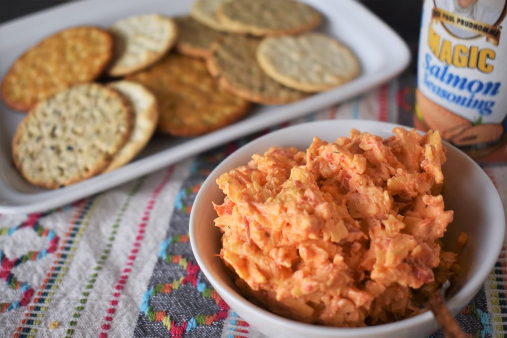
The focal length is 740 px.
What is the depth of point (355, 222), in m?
0.28
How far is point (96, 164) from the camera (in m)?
0.39
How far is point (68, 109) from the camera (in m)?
0.42
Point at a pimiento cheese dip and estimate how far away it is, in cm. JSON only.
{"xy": [339, 227], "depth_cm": 27.7}
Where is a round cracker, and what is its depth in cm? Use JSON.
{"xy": [189, 97], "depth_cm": 43.7}
